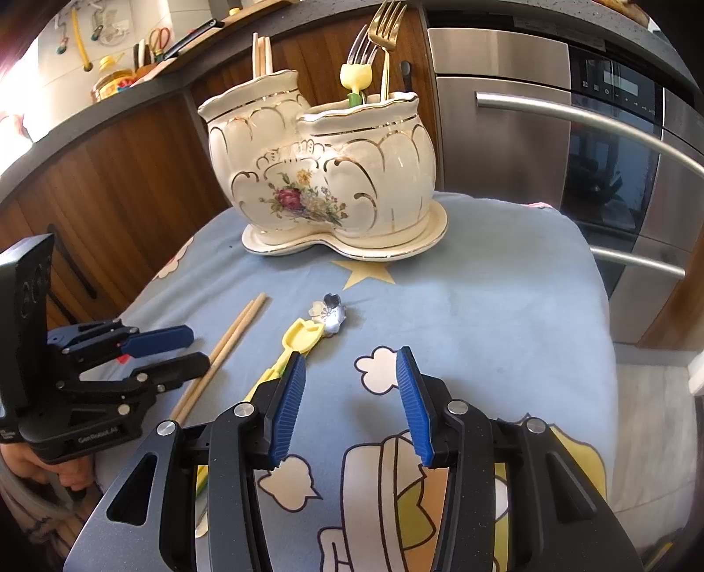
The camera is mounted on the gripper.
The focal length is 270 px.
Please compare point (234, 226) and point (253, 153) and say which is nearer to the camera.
Point (253, 153) is the nearer one.
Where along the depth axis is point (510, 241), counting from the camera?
Maybe 7.6 inches.
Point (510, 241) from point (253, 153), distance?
Just about 8.2 inches.
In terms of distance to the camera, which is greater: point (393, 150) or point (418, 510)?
Point (393, 150) is deeper.
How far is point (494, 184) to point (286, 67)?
Close to 15.2 inches.
